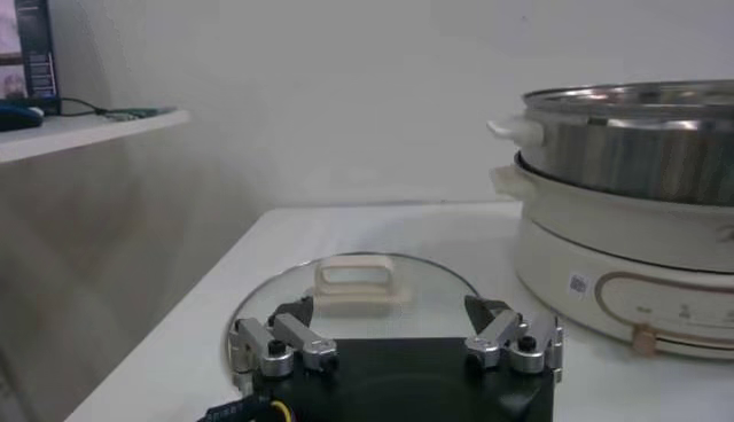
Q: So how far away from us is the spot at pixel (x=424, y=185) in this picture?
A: 29.6 inches.
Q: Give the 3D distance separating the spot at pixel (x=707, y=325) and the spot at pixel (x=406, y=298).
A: 10.1 inches.
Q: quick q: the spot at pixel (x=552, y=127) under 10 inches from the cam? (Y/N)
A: N.
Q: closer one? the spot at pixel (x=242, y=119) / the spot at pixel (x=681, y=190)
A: The spot at pixel (x=681, y=190).
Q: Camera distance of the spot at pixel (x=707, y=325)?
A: 12.2 inches.
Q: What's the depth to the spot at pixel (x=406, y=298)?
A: 16.0 inches.
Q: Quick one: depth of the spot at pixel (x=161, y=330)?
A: 16.6 inches.
